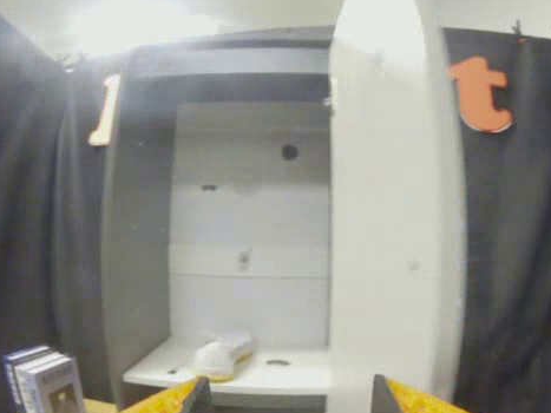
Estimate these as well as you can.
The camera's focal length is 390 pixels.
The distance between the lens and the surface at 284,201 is 853 mm.
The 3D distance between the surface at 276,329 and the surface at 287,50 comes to 656 mm.
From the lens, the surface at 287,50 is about 630 mm away.
